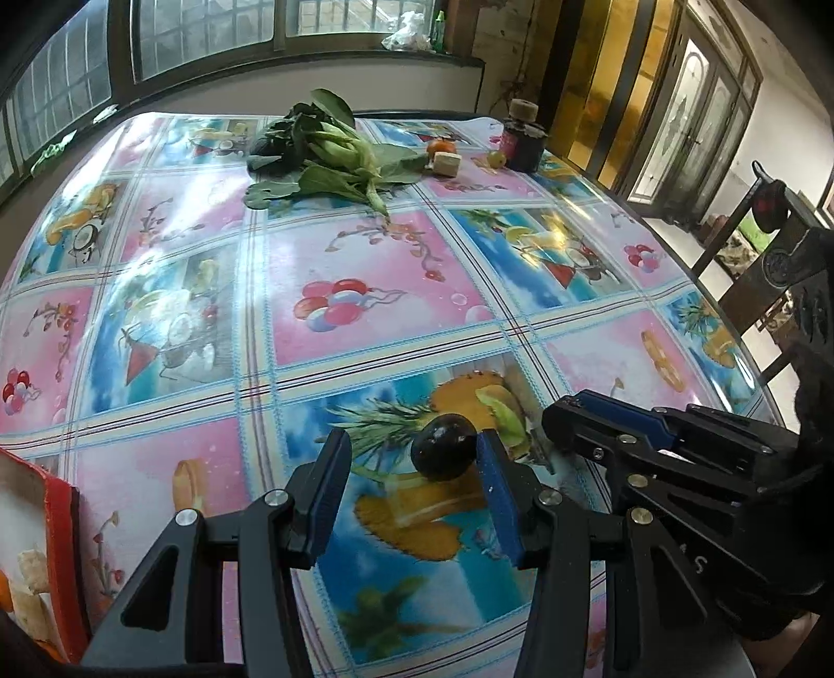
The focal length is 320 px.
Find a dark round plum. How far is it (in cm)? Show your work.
Location: (442, 451)
Edge pixels: (420, 473), (470, 423)
Apparent span = √((470 - 420)² + (473 - 423)²) = 71 px
True span ≈ 2.9 cm
Depth = focal length × true span / apparent span = 320 × 2.9 / 71 = 13.1 cm
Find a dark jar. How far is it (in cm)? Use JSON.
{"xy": [524, 144], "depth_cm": 30.9}
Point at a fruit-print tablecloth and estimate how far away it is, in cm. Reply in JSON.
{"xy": [365, 270], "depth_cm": 20.0}
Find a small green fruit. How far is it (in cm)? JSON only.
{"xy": [497, 158], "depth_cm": 32.4}
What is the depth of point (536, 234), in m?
0.251
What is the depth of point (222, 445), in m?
0.127
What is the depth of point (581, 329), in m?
0.192
